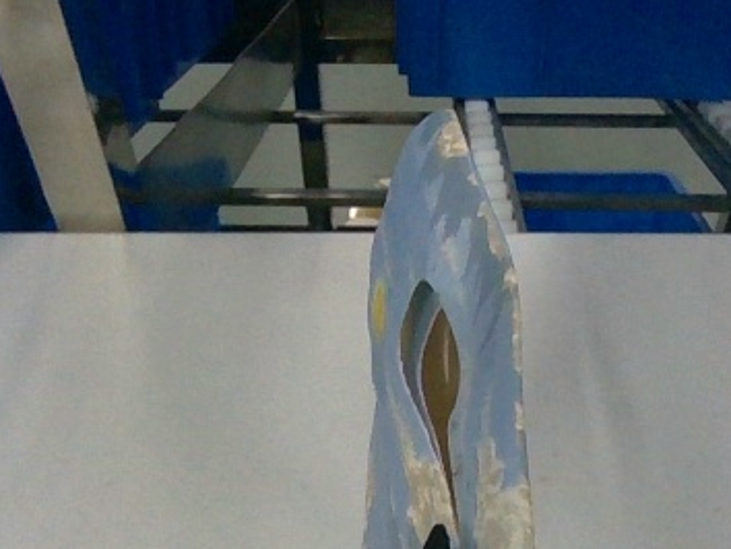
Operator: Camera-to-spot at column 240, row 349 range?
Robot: 37.3 centimetres.
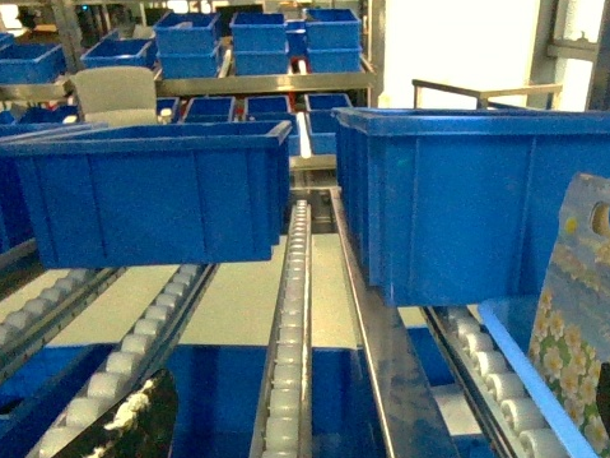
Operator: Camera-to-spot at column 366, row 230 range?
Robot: 50.5 centimetres.
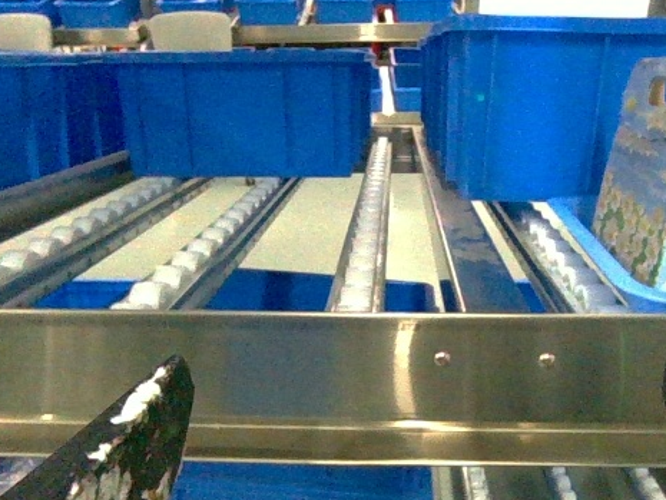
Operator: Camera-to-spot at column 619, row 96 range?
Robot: 49.6 centimetres.
